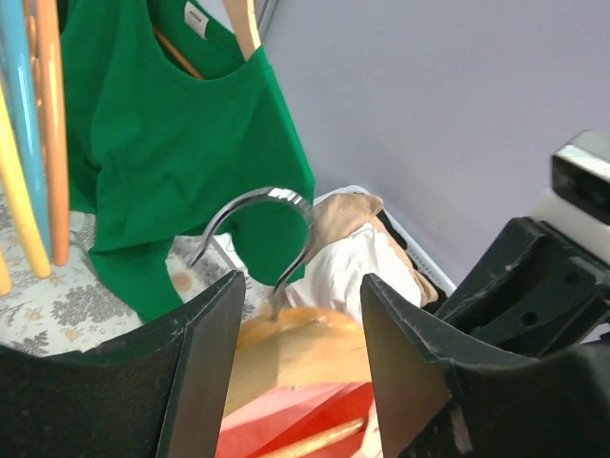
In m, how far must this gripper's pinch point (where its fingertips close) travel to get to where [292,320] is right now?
0.016

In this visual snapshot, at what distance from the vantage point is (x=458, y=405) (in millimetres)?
56

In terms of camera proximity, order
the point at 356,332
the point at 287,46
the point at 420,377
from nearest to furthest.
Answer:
the point at 420,377
the point at 356,332
the point at 287,46

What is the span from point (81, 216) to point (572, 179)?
69.5 cm

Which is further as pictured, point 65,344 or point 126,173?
point 126,173

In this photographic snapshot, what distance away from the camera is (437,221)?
2.631ft

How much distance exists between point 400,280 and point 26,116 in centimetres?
56.6

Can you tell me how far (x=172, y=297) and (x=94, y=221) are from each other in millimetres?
198

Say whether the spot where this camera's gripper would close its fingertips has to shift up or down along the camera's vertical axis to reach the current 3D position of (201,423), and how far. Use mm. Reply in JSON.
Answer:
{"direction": "down", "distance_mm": 29}

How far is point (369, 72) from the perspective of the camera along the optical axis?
2.484 ft

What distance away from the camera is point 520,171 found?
0.662 m

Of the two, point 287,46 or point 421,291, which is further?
point 287,46

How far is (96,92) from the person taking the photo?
0.528 m

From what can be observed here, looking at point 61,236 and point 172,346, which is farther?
point 61,236

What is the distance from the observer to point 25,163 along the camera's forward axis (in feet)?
0.690

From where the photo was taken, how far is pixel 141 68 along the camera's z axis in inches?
18.59

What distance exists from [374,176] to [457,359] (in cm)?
80.6

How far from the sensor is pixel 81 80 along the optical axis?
523mm

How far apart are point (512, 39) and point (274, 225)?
19.35 inches

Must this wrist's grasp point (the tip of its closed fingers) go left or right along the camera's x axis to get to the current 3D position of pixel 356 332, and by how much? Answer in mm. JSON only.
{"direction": "right", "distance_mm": 26}

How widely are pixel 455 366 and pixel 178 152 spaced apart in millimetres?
495

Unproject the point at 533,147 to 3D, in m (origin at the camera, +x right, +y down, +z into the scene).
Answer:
(0.391, -0.150, 0.635)

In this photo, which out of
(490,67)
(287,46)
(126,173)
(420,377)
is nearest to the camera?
(420,377)

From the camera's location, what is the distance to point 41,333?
514 millimetres

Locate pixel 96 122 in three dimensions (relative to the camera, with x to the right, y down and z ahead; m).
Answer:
(-0.314, -0.166, 0.545)

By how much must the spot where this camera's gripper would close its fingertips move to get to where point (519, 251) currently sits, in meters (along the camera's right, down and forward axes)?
(0.135, -0.008, 0.077)

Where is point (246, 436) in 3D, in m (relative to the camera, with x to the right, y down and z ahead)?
(-0.033, 0.110, 0.200)
